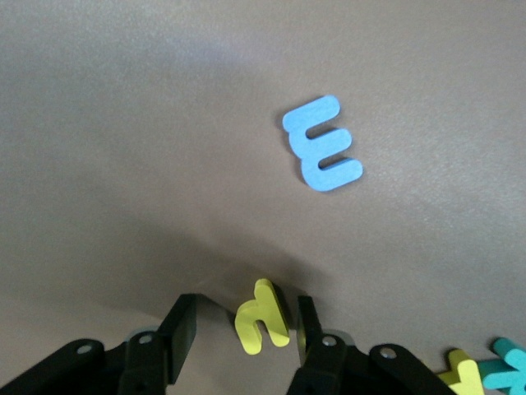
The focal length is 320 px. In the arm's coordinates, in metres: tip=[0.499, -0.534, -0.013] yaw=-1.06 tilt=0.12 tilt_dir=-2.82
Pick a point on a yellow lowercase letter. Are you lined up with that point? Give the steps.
Yellow lowercase letter: at (263, 317)
Spot straight below the gripper: (245, 321)
Offset right in the picture ≈ 0.010 m
Offset up in the picture ≈ 0.010 m
Picture right, in the arm's axes = (cos(yaw), sin(yaw)) = (cos(-1.06), sin(-1.06)) = (0.489, -0.872)
Picture up, in the arm's axes = (-sin(yaw), cos(yaw)) = (0.872, 0.489)
Move = offset right · picture right + offset up · picture up = 0.010 · (0.489, -0.872) + 0.010 · (0.872, 0.489) = (0.014, -0.004) m
New position = tip + move = (0.499, -0.534) + (0.014, -0.004) = (0.513, -0.538) m
Length of the move = √(0.014² + (-0.004)²) = 0.015 m
Lined up (within 0.02 m)? 0.015 < 0.02, so yes
